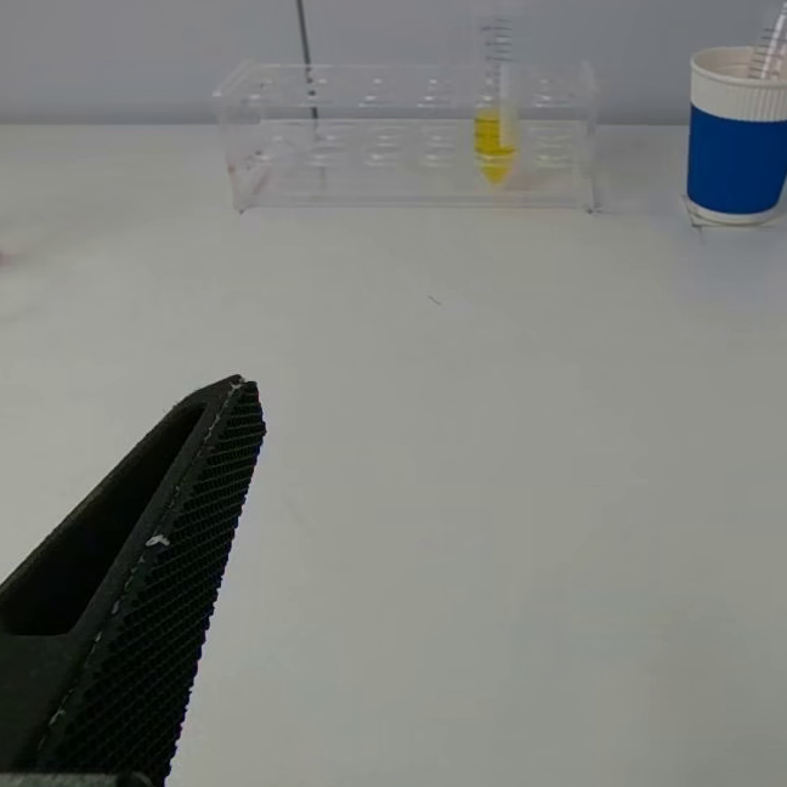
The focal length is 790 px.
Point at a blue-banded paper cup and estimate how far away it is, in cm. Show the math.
Pixel: (749, 111)
Endpoints: (751, 224), (757, 79)
Size in the image = sqrt((757 - 751)**2 + (224 - 79)**2) = 145 px
Real size ~ 8.9 cm
Depth = focal length * real size / size in the image = 790 * 8.9 / 145 = 48.5 cm
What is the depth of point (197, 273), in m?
0.452
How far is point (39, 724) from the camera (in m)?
0.067
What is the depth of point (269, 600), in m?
0.270
